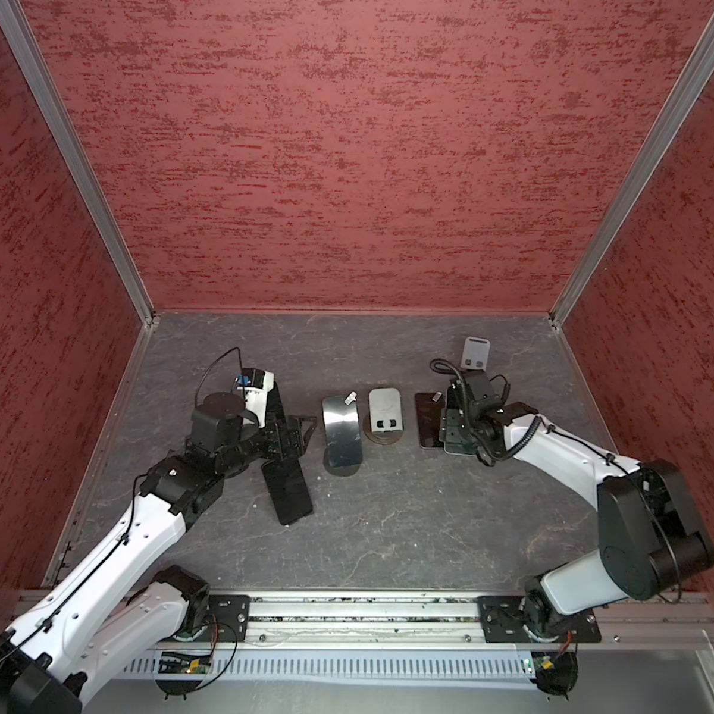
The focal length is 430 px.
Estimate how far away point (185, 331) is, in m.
1.196
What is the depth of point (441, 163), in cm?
91.6
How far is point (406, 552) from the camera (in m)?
0.834
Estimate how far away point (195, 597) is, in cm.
64.9
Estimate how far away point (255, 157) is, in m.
0.908
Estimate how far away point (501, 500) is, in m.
0.903
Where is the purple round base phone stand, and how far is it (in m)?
(475, 356), 1.039 m
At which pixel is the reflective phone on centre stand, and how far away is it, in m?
(343, 456), 0.889 m
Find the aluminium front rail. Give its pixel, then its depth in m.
(279, 620), 0.766 m
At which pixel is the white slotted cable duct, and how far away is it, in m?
(224, 664), 0.712 m
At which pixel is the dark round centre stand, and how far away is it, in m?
(344, 462), 0.885 m
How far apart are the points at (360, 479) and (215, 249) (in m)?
0.669
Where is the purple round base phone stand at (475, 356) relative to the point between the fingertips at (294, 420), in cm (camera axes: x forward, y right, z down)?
26.4, 41.2, -11.5
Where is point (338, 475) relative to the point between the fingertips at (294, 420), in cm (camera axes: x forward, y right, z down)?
15.2, 7.9, 14.1
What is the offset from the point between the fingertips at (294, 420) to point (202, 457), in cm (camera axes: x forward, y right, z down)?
-19.6, -10.7, 1.9
